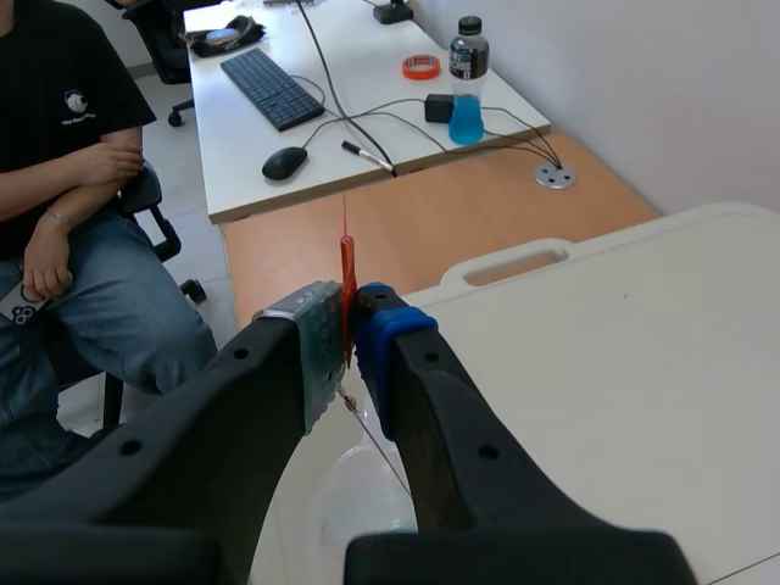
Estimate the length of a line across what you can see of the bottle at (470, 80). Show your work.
True size ≈ 5.5 cm
Opposite edges: (453, 80), (484, 80)
Size in pixels = 484 − 453 = 31 px
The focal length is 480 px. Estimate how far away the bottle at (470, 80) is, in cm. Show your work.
Depth = focal length × true size / size in pixels = 480 × 5.5 / 31 = 85.2 cm
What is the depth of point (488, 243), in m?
0.771
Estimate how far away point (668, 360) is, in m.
0.369
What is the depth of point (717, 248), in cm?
43.6
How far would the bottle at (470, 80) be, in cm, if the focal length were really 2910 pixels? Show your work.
Depth = focal length × true size / size in pixels = 2910 × 5.5 / 31 = 516.3 cm
